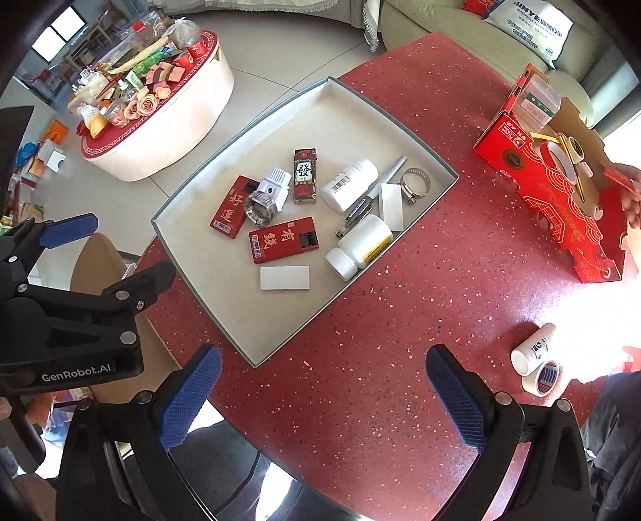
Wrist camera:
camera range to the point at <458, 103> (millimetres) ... 275
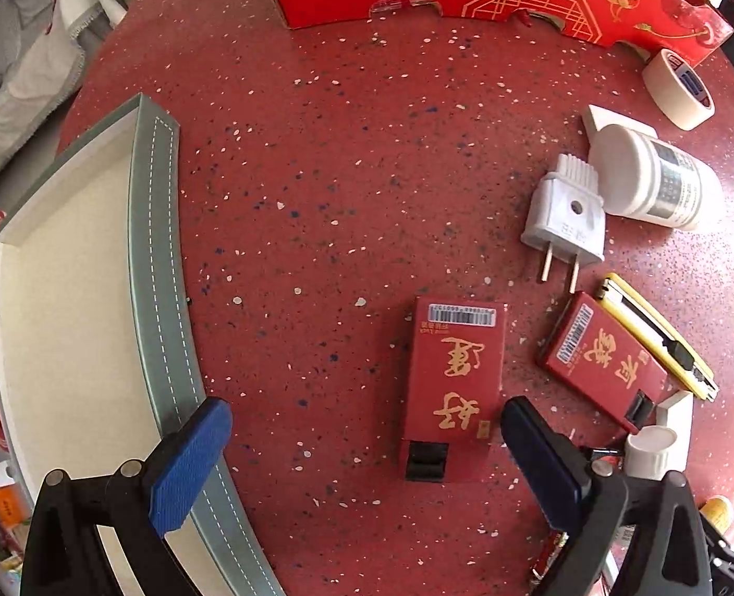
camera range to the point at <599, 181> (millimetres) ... 113
